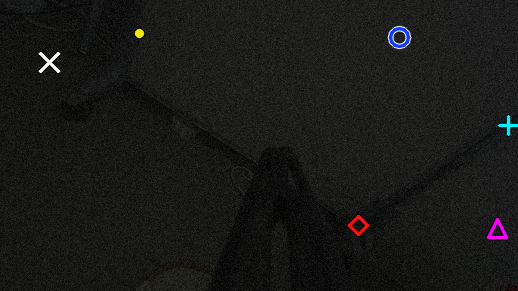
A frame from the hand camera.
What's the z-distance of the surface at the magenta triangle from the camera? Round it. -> 86 cm
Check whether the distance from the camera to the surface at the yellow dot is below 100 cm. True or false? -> true
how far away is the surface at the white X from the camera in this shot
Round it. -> 76 cm
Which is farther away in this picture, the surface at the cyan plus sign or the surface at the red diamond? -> the surface at the red diamond
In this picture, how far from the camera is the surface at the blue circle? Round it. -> 59 cm
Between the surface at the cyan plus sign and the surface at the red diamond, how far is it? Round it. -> 59 cm
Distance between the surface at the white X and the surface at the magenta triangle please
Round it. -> 162 cm
